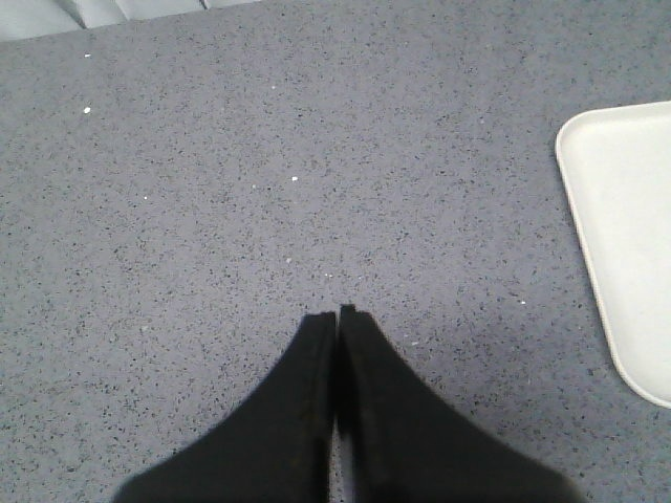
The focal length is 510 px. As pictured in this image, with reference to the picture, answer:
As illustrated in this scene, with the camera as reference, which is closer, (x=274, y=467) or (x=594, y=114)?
(x=274, y=467)

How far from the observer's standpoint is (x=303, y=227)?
0.41 meters

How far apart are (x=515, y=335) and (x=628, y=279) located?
8.6 centimetres

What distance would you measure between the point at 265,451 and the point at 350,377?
30mm

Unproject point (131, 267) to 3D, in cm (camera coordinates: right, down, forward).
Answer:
(-16.6, 3.2, 42.0)

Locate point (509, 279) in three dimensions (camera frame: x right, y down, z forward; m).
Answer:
(0.122, 0.036, 0.365)

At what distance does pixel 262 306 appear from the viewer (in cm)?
38.6

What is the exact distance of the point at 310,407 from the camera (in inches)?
3.11

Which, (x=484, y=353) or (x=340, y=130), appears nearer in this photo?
(x=484, y=353)

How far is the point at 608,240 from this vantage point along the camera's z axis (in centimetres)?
36.4

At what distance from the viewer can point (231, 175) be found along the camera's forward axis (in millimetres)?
447

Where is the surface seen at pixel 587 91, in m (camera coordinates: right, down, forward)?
(0.206, -0.112, 0.426)

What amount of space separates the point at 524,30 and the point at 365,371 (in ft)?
1.51

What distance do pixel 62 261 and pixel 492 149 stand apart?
0.37 meters

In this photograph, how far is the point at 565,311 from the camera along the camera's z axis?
349 mm

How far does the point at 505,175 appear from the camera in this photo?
404mm

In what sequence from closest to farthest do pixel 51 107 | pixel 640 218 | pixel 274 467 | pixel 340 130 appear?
pixel 274 467, pixel 640 218, pixel 340 130, pixel 51 107

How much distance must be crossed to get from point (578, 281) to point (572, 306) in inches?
0.75

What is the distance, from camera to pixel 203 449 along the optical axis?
68mm

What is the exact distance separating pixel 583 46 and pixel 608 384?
286 millimetres

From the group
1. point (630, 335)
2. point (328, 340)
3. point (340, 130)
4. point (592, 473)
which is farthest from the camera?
point (340, 130)

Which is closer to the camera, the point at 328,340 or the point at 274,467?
the point at 274,467

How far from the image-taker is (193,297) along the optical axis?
0.40m
